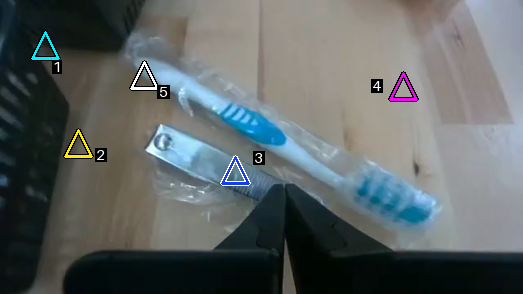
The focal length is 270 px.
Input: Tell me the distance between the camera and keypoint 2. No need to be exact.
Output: About 131 mm.
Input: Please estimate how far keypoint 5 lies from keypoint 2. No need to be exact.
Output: About 48 mm.
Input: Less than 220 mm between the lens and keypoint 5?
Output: Yes.
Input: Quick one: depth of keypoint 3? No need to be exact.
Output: About 120 mm.
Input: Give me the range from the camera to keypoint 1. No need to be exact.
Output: About 147 mm.
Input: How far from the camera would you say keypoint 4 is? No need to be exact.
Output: About 144 mm.
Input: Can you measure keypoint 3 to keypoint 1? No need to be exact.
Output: About 132 mm.
